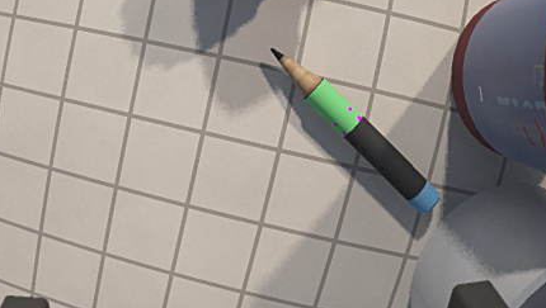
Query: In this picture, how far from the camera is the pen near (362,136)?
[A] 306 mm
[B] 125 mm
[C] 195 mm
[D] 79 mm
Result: C
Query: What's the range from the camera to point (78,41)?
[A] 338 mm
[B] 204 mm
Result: B
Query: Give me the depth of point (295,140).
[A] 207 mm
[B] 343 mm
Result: A
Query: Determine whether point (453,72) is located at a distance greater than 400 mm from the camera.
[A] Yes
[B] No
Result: B
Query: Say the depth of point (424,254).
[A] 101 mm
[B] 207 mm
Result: B
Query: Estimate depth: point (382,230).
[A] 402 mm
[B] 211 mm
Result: B
